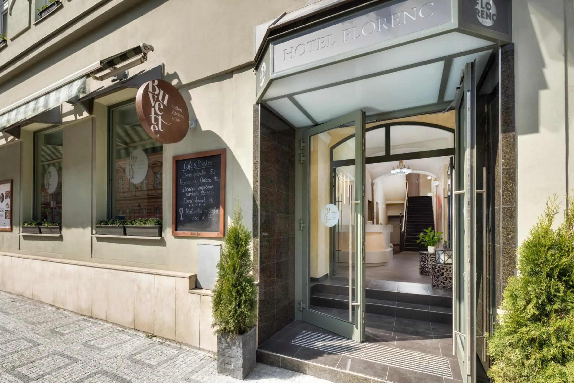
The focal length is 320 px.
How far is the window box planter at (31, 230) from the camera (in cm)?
687.1
